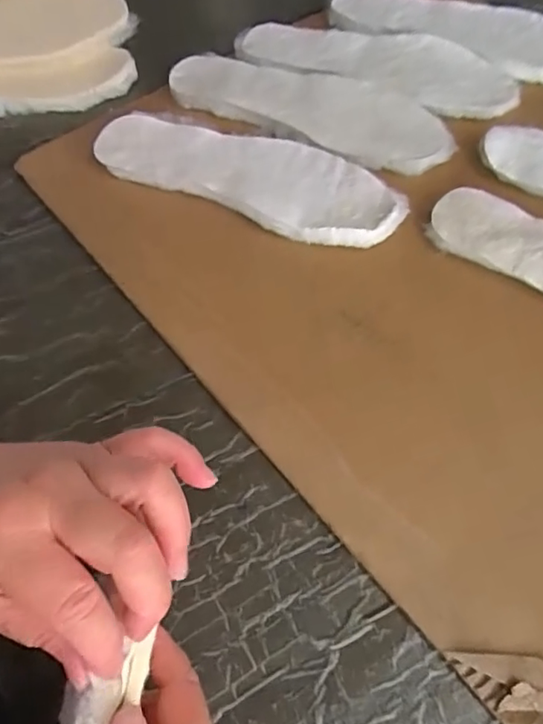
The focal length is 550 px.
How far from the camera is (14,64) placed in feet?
1.83

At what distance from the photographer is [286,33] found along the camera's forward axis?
58.9cm

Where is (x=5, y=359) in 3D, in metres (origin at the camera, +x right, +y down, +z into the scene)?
(-0.204, -0.002, 0.419)

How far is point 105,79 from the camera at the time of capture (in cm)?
56.2

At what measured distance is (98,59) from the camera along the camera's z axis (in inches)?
22.89

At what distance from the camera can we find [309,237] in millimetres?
450

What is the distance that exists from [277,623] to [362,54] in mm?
533

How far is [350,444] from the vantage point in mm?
369

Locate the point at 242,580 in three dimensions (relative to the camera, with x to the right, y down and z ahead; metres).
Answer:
(-0.018, 0.134, 0.335)

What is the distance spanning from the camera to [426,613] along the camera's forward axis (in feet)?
1.04

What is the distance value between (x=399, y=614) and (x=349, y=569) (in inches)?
1.48

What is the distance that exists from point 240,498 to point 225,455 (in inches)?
1.28

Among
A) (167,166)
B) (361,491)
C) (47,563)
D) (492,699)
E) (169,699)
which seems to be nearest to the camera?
(47,563)

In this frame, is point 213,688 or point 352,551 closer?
point 213,688

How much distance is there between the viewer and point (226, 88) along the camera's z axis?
546 millimetres

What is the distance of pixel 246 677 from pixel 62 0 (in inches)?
26.53

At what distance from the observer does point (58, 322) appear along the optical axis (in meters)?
0.43

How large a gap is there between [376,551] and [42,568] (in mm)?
207

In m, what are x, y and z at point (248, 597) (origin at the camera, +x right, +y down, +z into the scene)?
(-0.014, 0.142, 0.330)

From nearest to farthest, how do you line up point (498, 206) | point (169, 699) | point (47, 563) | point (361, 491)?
point (47, 563) < point (169, 699) < point (361, 491) < point (498, 206)

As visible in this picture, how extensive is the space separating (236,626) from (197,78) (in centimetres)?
51.0

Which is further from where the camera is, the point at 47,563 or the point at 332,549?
the point at 332,549
